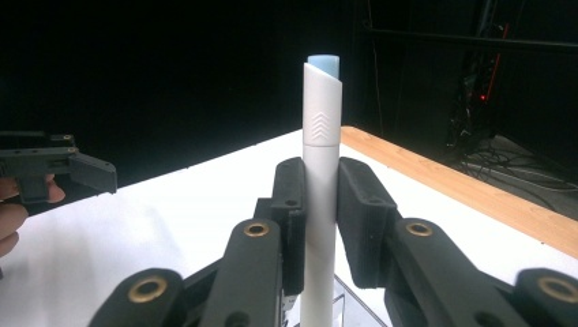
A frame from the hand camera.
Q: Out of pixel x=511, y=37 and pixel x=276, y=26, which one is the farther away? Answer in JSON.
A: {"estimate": "pixel x=511, y=37"}
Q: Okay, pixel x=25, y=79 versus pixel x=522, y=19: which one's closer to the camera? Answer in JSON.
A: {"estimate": "pixel x=25, y=79"}
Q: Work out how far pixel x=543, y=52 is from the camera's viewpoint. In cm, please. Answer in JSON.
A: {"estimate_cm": 84}
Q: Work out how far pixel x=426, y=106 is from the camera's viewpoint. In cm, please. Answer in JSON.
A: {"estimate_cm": 155}
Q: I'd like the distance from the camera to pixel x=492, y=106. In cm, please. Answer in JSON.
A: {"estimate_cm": 181}
